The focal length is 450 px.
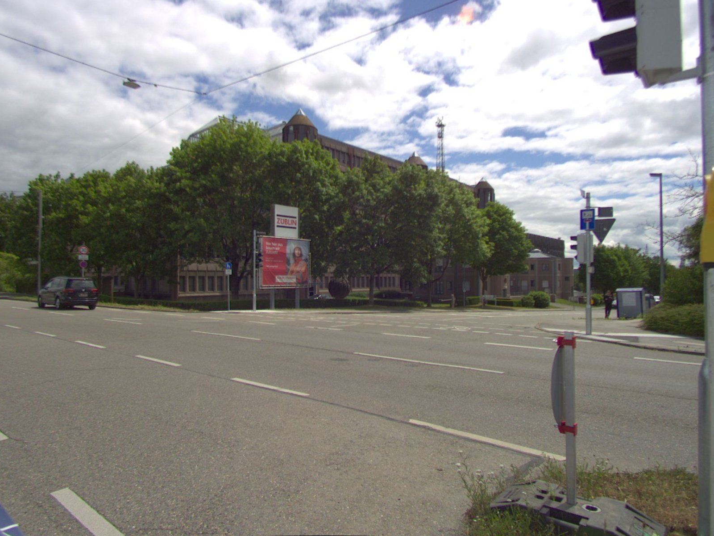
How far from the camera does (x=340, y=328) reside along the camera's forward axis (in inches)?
588

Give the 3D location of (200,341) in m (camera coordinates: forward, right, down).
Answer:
(10.67, -3.83, 1.75)

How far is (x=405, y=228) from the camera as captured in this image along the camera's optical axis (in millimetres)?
30761

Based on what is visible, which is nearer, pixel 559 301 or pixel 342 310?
pixel 342 310

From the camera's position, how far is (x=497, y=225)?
4612 centimetres

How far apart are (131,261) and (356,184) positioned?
1976 cm

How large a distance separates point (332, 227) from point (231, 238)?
970cm

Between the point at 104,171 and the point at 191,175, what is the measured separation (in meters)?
12.0

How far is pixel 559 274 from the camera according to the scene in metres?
77.7

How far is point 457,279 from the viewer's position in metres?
56.3

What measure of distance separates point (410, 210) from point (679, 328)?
18.5 metres

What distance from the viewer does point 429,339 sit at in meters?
11.8

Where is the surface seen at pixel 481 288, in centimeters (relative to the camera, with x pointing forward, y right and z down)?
(5472, 1486, 242)

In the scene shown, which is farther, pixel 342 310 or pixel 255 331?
pixel 342 310

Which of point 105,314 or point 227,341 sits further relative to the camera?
point 105,314

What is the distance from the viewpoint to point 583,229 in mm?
14445

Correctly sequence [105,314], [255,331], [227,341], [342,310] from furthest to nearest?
[342,310] → [105,314] → [255,331] → [227,341]

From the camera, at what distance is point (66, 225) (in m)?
39.1

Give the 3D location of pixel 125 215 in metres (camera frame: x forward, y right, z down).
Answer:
(33.52, -18.08, -3.98)

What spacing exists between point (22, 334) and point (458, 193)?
3328cm

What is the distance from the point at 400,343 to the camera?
10.9m

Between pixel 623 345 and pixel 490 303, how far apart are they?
144 ft

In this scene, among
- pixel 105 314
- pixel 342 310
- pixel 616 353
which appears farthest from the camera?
pixel 342 310
